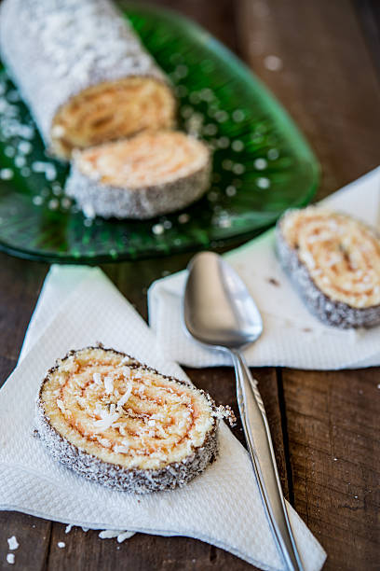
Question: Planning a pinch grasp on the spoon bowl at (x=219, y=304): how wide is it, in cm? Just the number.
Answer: 3.3

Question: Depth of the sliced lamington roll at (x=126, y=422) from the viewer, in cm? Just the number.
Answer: 38.2

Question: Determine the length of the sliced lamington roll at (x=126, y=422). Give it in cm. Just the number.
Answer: 7.3

